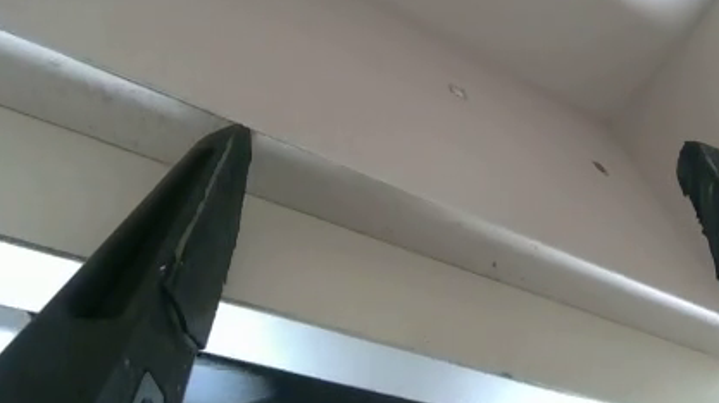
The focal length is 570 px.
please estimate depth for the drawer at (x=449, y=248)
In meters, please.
0.149m
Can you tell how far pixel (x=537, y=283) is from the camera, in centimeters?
15.6cm
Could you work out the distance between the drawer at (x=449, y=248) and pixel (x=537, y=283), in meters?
0.029m
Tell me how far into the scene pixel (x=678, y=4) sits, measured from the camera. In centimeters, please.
24.1cm
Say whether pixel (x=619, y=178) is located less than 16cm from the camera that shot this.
No
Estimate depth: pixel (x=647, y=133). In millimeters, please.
248mm
